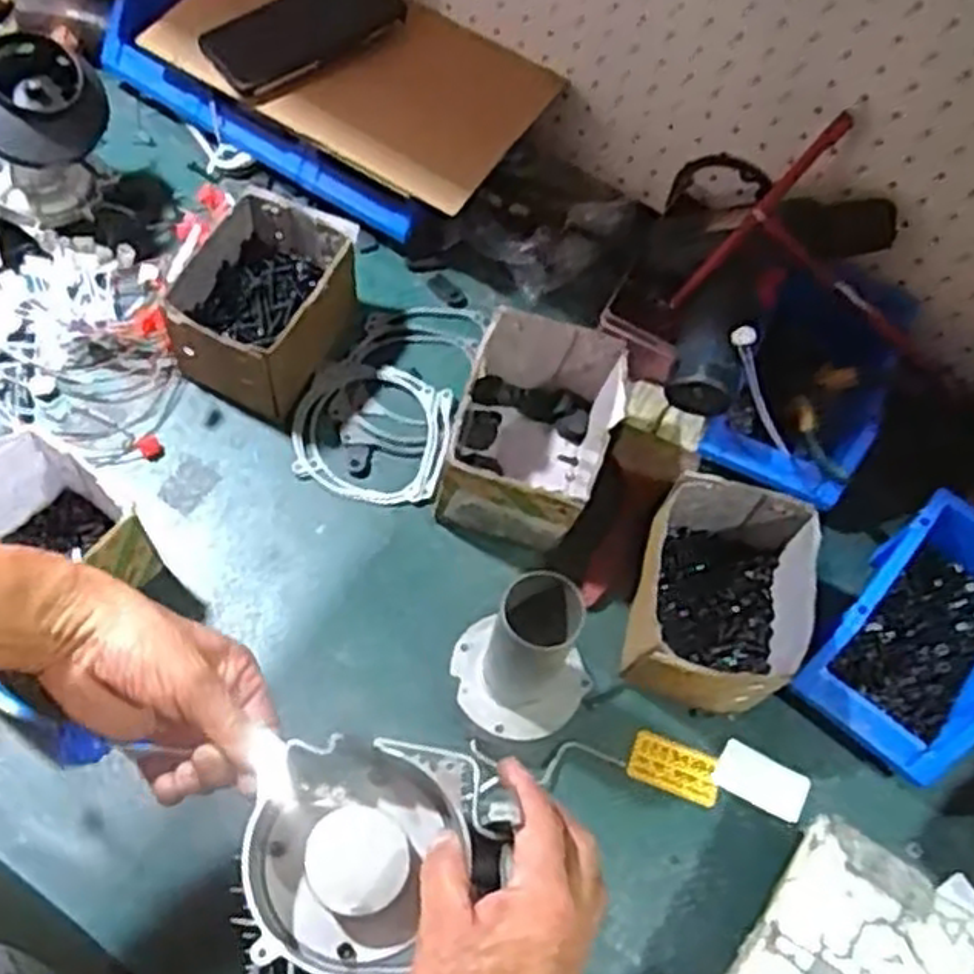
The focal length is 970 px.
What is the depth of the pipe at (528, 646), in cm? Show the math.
Endpoints: (527, 572), (527, 743)
Physical span: about 11.5 cm
Span in the image = 743 - 572 = 171 px
Distance from the camera = focal length * physical span / span in the image = 970 * 11.5 / 171 = 65.2 cm
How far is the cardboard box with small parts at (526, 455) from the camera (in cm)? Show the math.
Endpoints: (567, 322), (502, 543)
Physical span: about 17.6 cm
Span in the image = sqrt((567 - 502)^2 + (543 - 322)^2) = 230 px
Distance from the camera = focal length * physical span / span in the image = 970 * 17.6 / 230 = 74.2 cm
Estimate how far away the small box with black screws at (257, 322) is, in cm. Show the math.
Endpoints: (331, 221), (204, 389)
Physical span: about 16.9 cm
Span in the image = sqrt((331 - 204)^2 + (389 - 221)^2) = 211 px
Distance from the camera = focal length * physical span / span in the image = 970 * 16.9 / 211 = 77.7 cm
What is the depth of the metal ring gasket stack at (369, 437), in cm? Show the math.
Endpoints: (289, 436), (450, 435)
Physical span: about 13.1 cm
Span in the image = sqrt((450 - 289)^2 + (436 - 435)^2) = 161 px
Distance from the camera = focal length * physical span / span in the image = 970 * 13.1 / 161 = 78.9 cm
